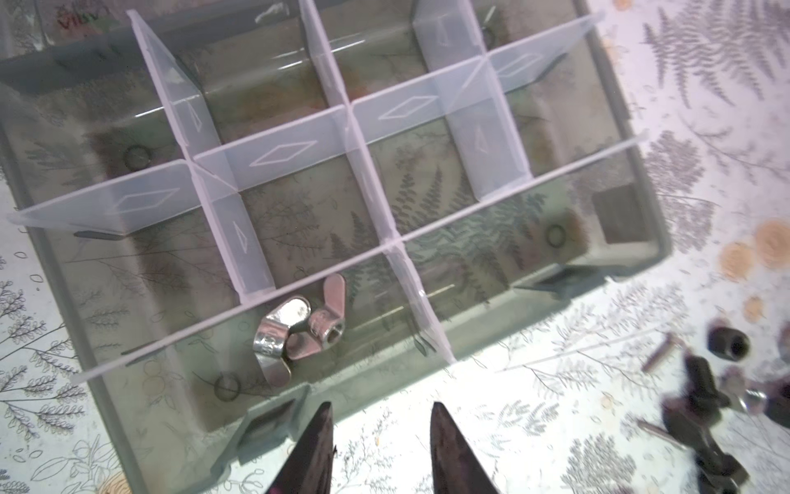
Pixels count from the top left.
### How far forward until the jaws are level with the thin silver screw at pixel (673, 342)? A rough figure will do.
Approximately 4 inches.

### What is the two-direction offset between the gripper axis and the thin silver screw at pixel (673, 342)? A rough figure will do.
Right by 8 inches, down by 2 inches.

